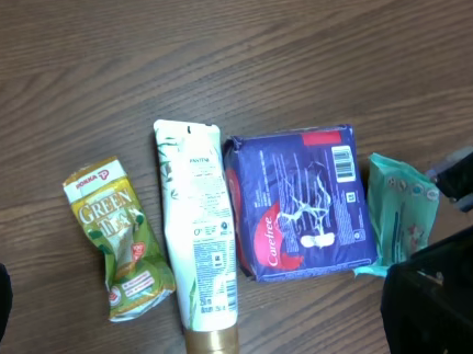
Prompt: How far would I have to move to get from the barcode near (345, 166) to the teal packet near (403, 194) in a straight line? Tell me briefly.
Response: The Euclidean distance from the barcode near (345, 166) to the teal packet near (403, 194) measures 2.5 in.

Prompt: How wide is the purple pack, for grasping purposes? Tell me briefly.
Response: The purple pack measures 4.6 in across.

